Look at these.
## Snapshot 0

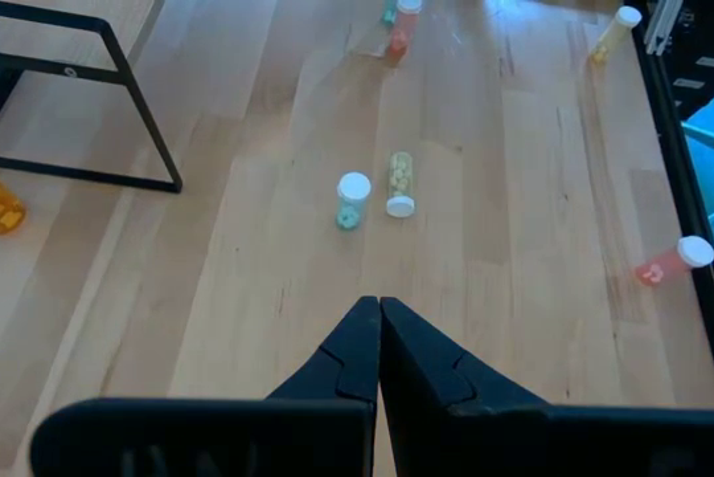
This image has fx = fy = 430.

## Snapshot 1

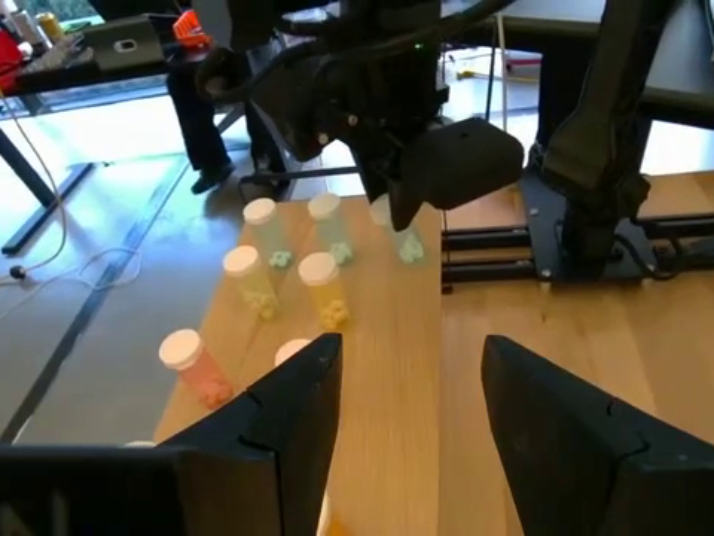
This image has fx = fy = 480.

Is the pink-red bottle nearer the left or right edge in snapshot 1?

Left

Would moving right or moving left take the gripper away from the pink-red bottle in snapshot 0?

Left

